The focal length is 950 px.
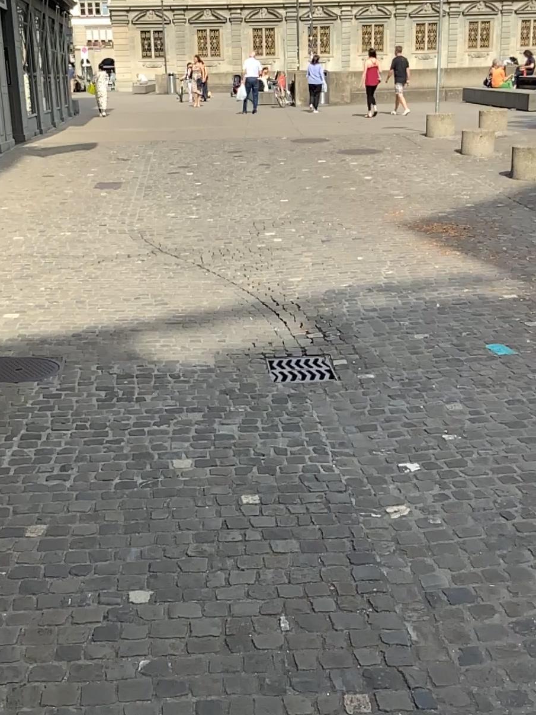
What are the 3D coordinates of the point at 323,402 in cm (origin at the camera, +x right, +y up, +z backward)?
(29, -24, -497)

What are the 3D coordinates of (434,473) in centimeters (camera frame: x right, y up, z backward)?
(71, -50, -406)

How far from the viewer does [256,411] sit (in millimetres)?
4847

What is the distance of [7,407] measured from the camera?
4847 mm

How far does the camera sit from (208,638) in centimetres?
287

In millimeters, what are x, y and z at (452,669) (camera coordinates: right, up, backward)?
(526, -890, -2717)

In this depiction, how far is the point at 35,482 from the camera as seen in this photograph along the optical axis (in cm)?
395

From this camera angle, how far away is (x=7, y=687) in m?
2.62

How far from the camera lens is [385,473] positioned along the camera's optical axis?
13.4 ft

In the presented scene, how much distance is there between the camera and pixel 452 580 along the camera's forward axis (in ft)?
10.5

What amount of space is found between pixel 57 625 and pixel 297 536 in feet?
3.23

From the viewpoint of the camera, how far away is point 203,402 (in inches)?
195

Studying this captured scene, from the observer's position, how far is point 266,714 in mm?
2530
